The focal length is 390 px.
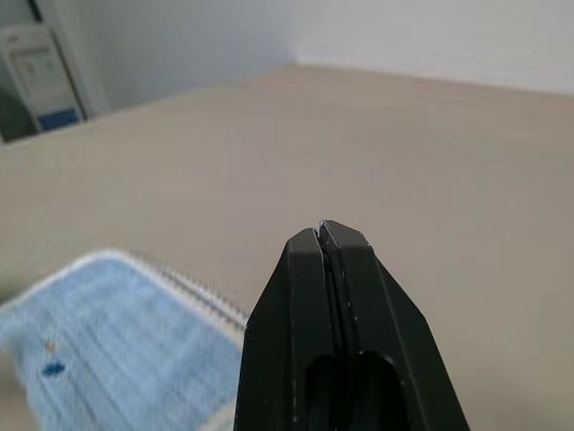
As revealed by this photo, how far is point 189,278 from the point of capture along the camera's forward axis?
27.1cm

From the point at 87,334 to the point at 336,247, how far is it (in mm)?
221

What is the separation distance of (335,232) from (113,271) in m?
0.253

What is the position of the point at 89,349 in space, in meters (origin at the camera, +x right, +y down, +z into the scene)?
(-0.117, 0.080, 0.228)

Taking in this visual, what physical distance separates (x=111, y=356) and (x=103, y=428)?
0.045 m

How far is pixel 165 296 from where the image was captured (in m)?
0.259

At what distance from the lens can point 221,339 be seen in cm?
22.2

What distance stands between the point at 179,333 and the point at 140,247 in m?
0.110

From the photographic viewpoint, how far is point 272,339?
0.205 feet

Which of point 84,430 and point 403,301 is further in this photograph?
point 84,430

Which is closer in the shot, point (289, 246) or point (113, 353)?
point (289, 246)

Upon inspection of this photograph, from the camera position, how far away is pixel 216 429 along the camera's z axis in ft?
0.581

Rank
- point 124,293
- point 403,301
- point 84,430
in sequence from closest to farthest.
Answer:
point 403,301
point 84,430
point 124,293

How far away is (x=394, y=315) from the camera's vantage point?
6.5 cm

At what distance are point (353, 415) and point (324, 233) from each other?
3.7 centimetres

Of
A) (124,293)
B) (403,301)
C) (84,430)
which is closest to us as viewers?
(403,301)

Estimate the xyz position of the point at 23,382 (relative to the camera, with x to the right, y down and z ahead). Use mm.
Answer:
(-147, 93, 213)

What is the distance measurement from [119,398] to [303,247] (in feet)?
0.565

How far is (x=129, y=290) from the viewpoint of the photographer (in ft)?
0.882

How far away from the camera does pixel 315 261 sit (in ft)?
0.247

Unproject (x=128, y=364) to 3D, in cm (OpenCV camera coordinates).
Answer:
(-8.9, 8.4, 21.6)

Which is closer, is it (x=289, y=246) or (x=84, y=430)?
(x=289, y=246)

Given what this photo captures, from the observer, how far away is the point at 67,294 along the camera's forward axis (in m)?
0.273
